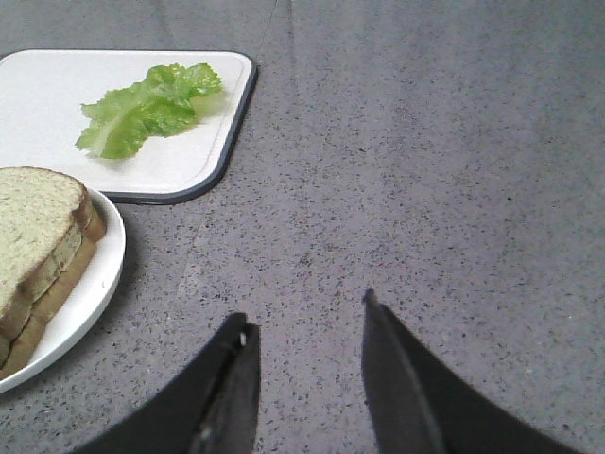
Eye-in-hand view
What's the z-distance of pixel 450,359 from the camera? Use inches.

10.7

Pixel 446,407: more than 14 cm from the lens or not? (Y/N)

N

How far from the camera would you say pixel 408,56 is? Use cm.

52.4

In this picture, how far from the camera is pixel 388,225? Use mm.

347

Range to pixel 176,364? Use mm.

278

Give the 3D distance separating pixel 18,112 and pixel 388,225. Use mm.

389

